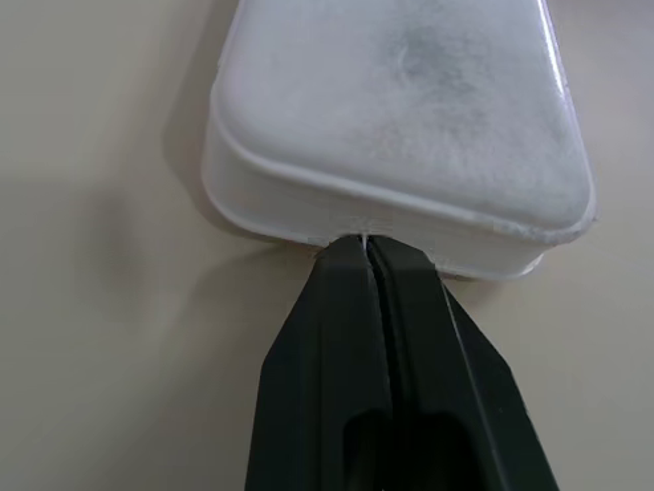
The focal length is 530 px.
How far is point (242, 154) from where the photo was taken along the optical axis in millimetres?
89

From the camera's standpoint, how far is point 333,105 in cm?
9.5

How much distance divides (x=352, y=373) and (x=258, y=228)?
48 millimetres

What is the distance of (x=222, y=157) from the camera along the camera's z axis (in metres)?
0.093

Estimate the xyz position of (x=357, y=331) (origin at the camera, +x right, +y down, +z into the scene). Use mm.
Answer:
(4, 11, 67)

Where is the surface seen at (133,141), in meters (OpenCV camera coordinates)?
(-0.041, -0.022, 0.110)

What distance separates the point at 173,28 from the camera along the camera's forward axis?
0.419ft

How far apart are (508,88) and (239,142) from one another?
0.060 m

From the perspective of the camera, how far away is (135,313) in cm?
9.4

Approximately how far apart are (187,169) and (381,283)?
0.056 m

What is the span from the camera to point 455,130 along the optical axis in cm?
10.0

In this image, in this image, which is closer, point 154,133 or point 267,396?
point 267,396

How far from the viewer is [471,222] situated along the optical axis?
0.097 meters

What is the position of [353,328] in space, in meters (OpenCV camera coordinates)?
(0.003, 0.010, 0.067)

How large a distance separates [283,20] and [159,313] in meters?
0.062

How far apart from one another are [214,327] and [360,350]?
0.040 metres

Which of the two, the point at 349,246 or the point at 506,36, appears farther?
the point at 506,36

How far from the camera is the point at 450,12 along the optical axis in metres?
0.118

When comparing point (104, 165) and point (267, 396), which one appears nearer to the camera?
point (267, 396)

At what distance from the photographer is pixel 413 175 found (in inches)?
3.67

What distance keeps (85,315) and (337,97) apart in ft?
0.195
